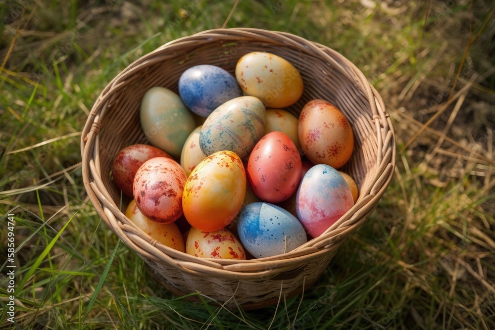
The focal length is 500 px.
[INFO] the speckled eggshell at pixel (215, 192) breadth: 41 mm
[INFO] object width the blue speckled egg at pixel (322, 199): 40 mm
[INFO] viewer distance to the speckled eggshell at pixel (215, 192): 336 mm
